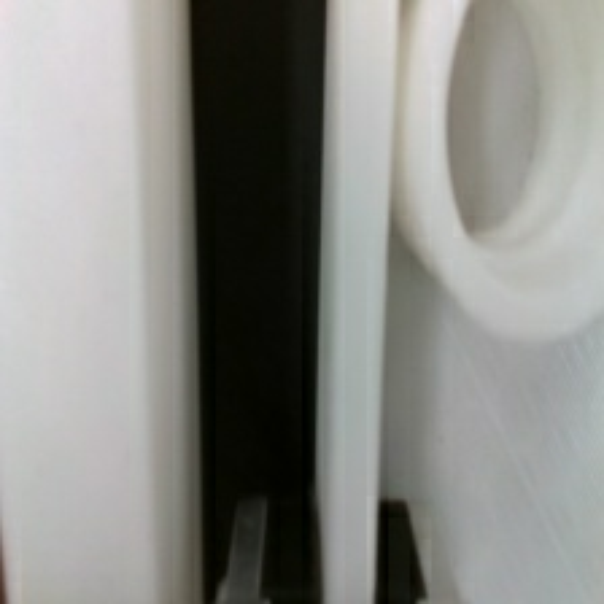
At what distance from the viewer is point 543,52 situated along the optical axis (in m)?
0.076

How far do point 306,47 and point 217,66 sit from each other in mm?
14

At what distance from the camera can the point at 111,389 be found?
0.057m

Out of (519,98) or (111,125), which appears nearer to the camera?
(111,125)

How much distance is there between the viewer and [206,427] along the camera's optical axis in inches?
2.94

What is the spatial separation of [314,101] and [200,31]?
0.061 ft

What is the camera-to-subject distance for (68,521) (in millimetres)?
58

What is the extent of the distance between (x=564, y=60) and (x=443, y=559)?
0.058m

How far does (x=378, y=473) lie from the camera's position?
86mm

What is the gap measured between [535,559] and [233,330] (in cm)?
6.9

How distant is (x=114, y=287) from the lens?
56 mm

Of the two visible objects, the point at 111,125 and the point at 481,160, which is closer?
the point at 111,125

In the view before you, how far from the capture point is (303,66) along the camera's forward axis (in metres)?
0.068

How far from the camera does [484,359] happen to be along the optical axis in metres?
0.084

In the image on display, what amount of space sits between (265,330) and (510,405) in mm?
50

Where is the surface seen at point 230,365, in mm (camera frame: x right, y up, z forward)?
(-13, -7, 74)

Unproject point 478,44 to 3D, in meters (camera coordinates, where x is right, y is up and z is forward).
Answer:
(0.031, 0.025, 0.077)

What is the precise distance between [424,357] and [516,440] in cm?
2.2

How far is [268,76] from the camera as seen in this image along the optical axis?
0.223ft

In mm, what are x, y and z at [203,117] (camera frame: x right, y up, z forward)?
(-16, 16, 68)
